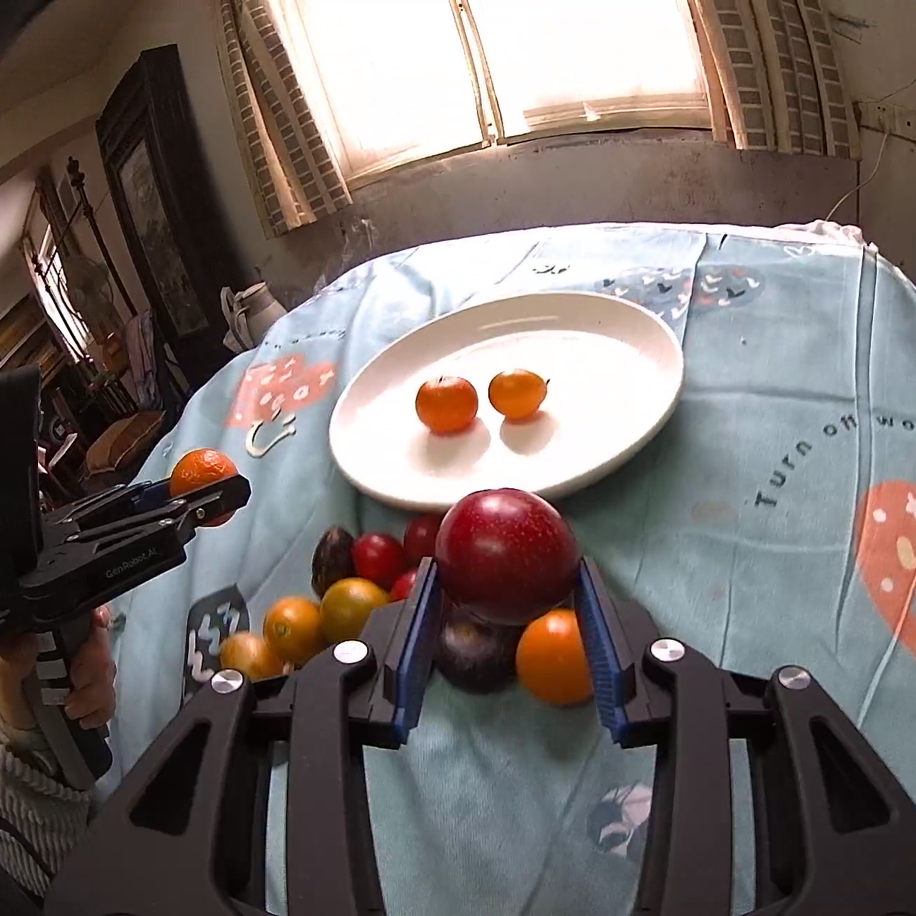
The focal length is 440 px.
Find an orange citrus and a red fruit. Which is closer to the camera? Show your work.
Orange citrus: pixel (550, 650), depth ≈ 15.7 cm
Red fruit: pixel (507, 554), depth ≈ 10.3 cm
Depths: 10.3 < 15.7
Answer: red fruit
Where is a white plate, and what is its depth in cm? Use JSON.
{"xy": [613, 363], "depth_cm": 32.0}
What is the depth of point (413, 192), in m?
1.040
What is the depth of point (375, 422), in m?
0.329
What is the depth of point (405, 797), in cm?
14.1
